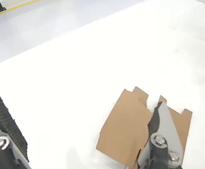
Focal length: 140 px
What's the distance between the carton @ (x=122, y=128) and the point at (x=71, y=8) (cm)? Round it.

232

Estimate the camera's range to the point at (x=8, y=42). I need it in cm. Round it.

164

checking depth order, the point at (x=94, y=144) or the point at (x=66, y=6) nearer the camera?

point at (x=94, y=144)

